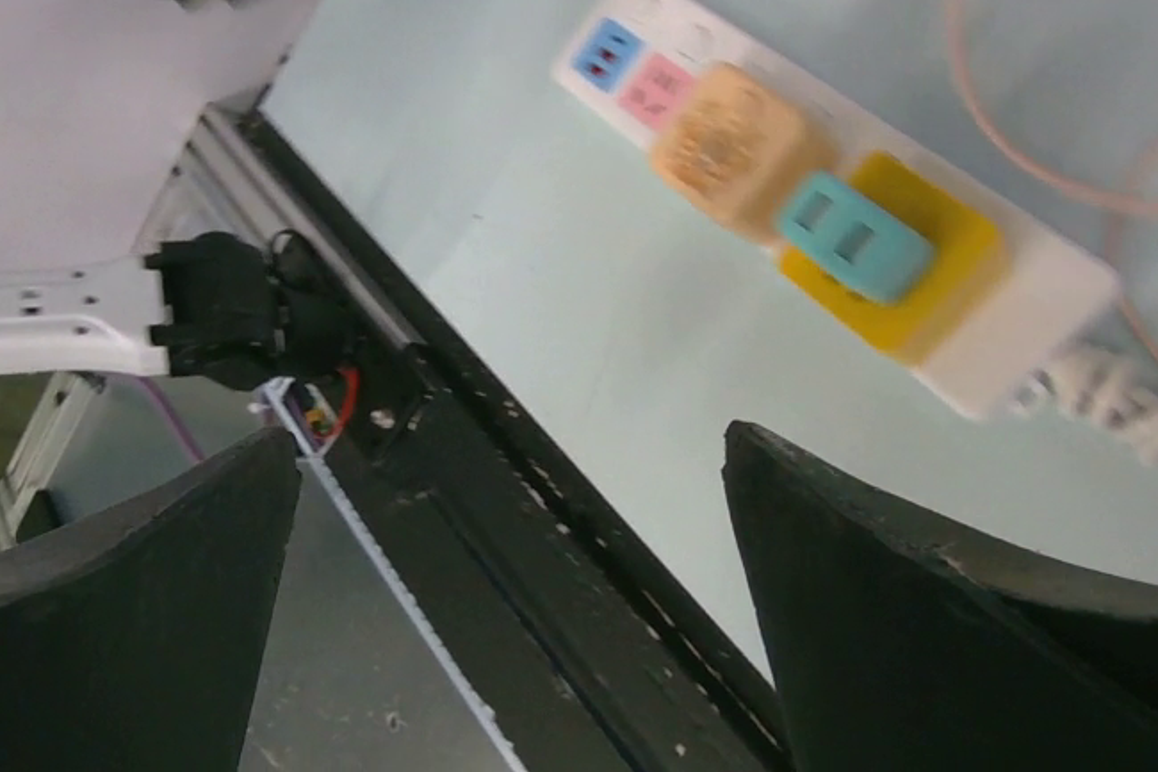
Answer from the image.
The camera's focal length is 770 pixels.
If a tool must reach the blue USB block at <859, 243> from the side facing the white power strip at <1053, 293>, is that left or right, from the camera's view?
right
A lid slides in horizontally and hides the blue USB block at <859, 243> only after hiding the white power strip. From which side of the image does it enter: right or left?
right
